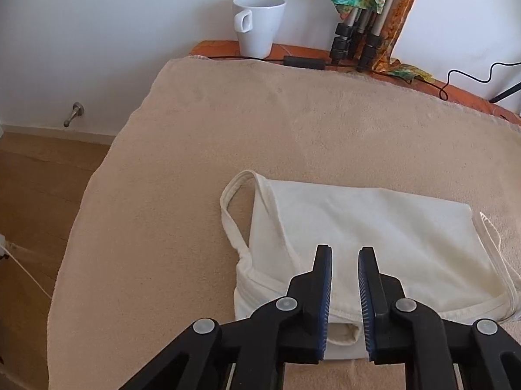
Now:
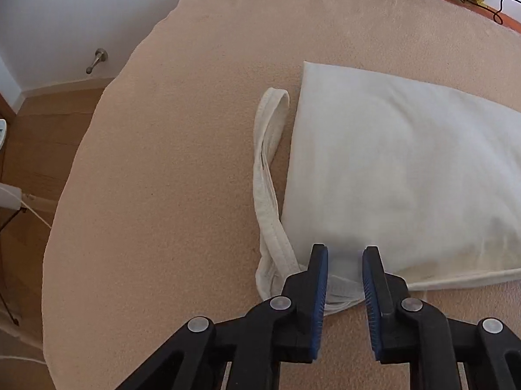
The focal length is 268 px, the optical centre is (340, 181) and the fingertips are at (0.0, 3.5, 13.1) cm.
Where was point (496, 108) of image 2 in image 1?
[422, 200]
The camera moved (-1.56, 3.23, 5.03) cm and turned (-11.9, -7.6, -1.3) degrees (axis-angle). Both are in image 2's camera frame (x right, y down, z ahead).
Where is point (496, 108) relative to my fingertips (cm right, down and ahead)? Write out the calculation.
In image 1: (422, 200)
Lens distortion: too large to triangulate
Estimated depth: about 19.5 cm
Right of the camera: about 13.3 cm
Down from the camera: about -6.2 cm
Offset = (right, down, depth) - fingertips = (13.3, -6.2, 19.5) - (0.0, 3.5, 13.1) = (13.3, -9.7, 6.4) cm
If I closed now, would that point be between the fingertips? no
